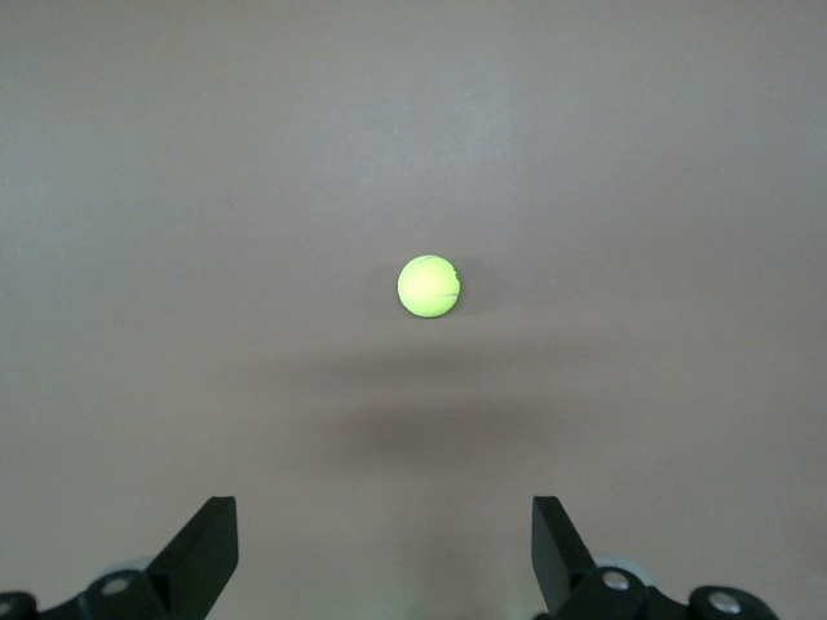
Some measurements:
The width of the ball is 6.7 centimeters.
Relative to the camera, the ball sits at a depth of 52.5 centimeters.
